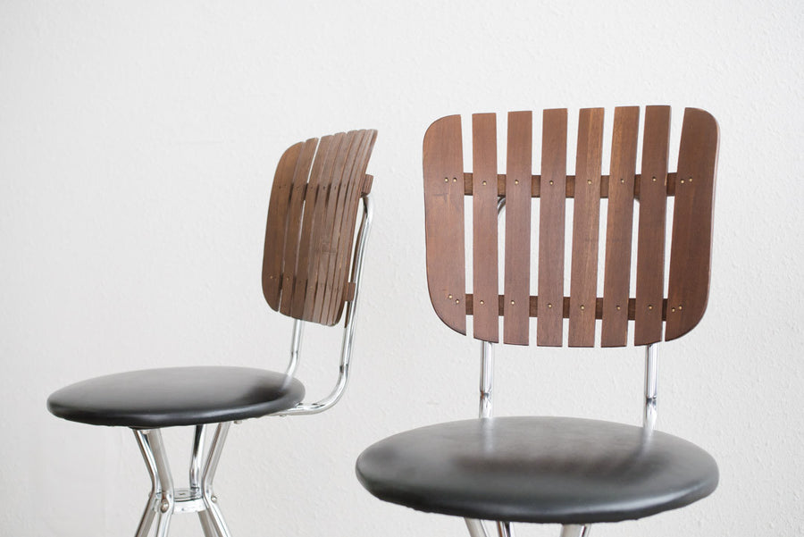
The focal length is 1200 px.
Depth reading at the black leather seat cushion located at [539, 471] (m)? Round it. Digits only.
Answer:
1.1
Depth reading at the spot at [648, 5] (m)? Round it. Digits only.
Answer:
1.7
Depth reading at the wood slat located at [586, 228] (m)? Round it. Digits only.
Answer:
1.4
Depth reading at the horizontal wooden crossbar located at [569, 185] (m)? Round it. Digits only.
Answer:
1.4
